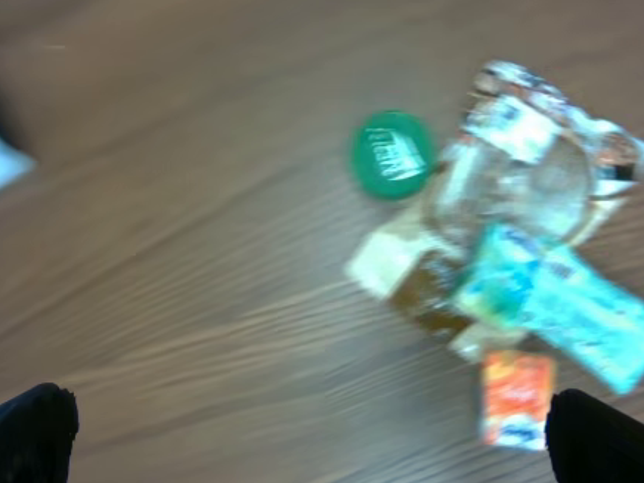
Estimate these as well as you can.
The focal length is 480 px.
- pixel column 637, row 166 or pixel column 183, row 188 farther away: pixel column 183, row 188
- pixel column 498, row 378 vs pixel column 19, row 356 nearer: pixel column 498, row 378
- camera-to-pixel column 244, row 70 distance: 46.4 centimeters
